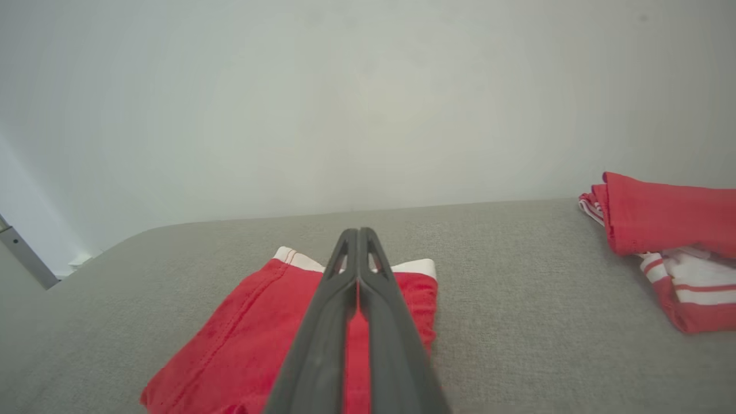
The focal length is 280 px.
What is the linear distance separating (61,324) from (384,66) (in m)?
0.592

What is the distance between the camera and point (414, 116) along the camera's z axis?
19.58 inches

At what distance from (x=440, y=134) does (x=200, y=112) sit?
0.498 meters

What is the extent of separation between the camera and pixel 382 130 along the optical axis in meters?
0.521

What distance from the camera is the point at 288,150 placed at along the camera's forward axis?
0.583m

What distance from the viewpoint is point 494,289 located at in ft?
0.803

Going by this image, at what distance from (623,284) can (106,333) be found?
0.510 metres

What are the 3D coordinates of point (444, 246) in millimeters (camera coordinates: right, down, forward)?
(84, 20, 316)

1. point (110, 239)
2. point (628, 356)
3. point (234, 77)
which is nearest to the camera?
point (628, 356)

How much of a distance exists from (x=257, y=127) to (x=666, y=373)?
2.137 ft

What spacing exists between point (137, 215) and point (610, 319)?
1021 millimetres

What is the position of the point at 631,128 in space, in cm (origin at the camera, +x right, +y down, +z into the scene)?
(41.6, -15.9, 43.1)

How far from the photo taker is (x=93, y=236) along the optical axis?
2.897 feet

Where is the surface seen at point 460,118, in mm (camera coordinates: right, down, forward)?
(158, -190, 482)

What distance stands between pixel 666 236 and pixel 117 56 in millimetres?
926

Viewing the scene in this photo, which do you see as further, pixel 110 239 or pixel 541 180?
pixel 110 239

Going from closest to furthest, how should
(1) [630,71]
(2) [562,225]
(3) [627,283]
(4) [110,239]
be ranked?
(3) [627,283]
(2) [562,225]
(1) [630,71]
(4) [110,239]

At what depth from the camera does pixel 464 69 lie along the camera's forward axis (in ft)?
1.462

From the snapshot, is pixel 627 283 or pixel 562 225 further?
pixel 562 225

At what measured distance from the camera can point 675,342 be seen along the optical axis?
0.174 meters

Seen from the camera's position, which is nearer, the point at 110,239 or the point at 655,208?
the point at 655,208

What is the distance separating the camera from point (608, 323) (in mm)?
196

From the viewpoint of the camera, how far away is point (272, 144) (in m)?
0.585
